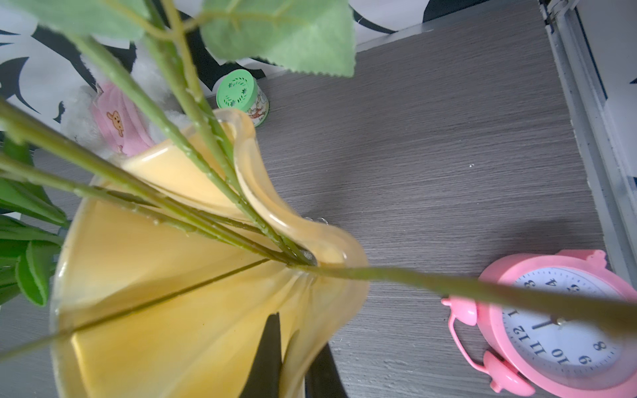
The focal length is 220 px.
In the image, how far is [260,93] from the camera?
346 millimetres

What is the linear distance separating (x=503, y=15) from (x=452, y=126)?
0.497 feet

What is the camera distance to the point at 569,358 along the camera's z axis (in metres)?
0.182

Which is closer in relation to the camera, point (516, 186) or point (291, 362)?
point (291, 362)

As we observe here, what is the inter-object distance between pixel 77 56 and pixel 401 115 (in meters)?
0.527

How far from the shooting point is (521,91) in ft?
0.849

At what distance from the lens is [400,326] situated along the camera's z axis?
252 millimetres

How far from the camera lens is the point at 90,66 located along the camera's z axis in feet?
1.255

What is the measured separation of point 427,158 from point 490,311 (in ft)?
0.534

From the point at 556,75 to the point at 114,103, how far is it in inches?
24.45

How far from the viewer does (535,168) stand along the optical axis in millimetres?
239

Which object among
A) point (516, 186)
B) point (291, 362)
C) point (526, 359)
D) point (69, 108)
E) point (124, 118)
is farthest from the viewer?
point (69, 108)

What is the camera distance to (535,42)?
10.42 inches

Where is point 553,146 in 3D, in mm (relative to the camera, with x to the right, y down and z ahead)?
(264, -54, 237)

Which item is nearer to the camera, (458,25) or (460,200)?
(460,200)

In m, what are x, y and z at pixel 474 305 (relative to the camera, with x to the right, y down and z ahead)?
(0.166, 0.097, 0.219)

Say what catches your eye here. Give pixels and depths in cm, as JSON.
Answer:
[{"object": "green tin", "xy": [243, 93], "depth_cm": 33.3}]

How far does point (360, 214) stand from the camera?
11.53 inches
